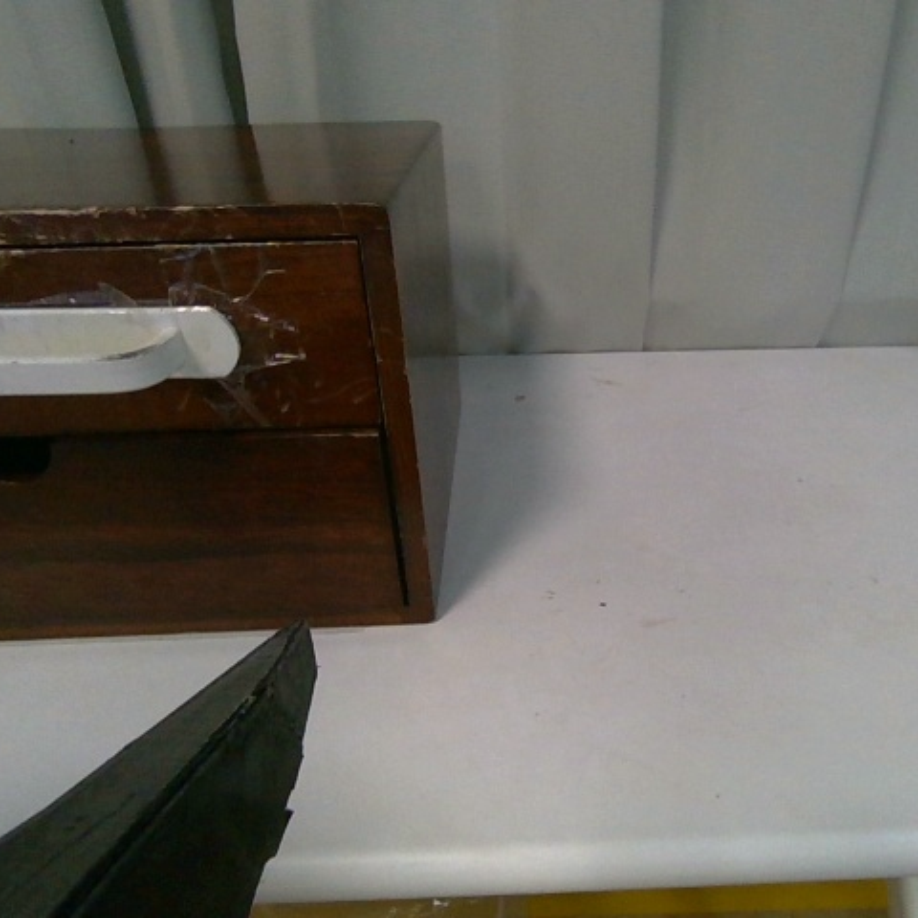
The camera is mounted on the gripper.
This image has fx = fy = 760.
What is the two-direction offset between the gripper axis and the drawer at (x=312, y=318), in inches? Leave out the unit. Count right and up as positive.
[-4.1, -1.2]
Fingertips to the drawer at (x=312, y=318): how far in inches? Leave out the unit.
9.6
